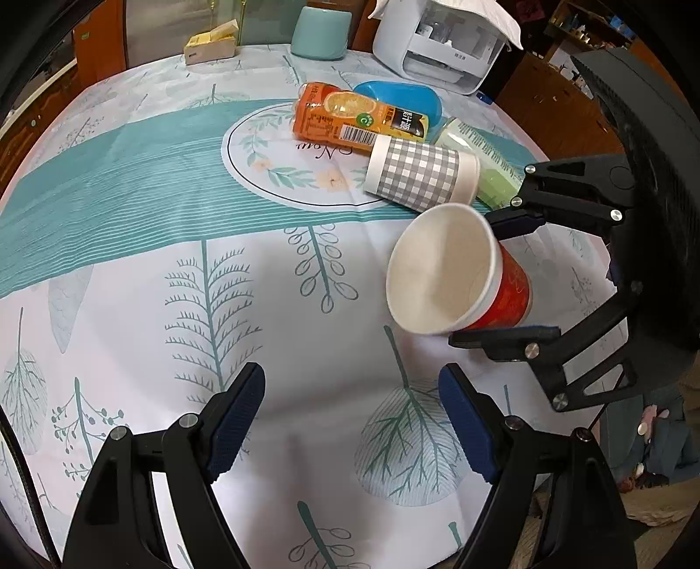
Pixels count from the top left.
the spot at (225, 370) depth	6 inches
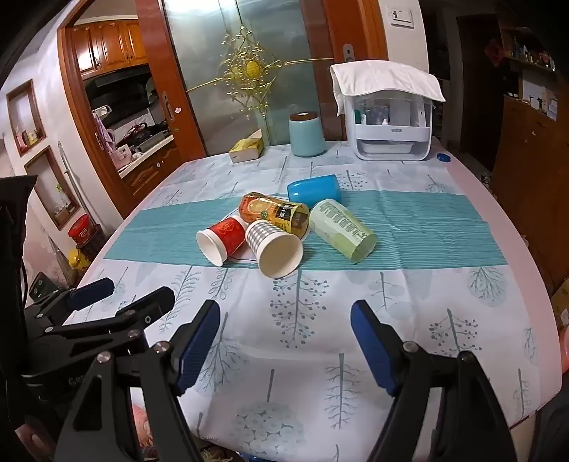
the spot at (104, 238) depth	44 inches
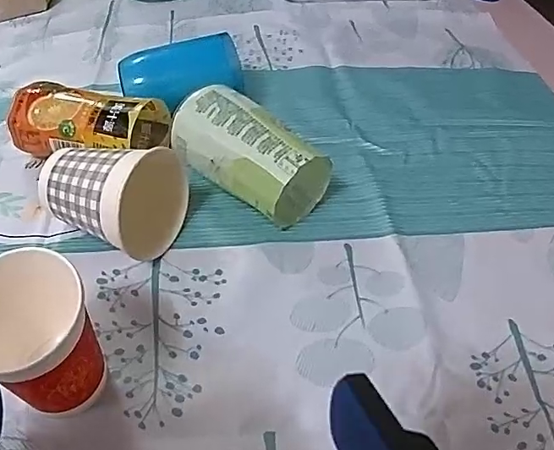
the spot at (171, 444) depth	10 inches
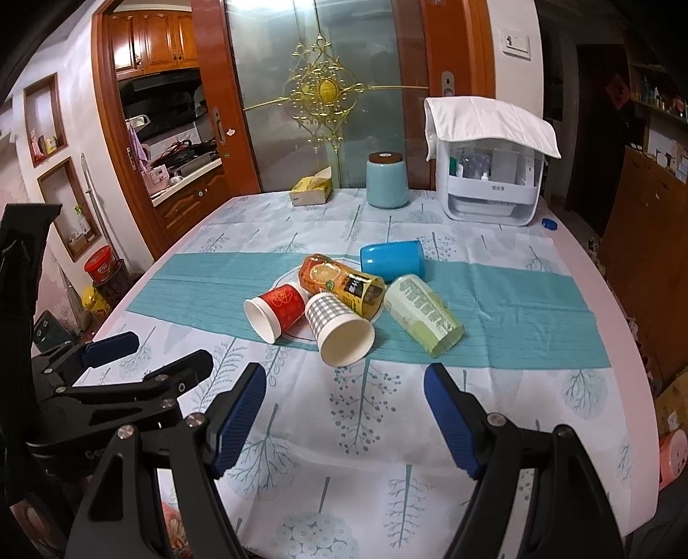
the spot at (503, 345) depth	12 inches
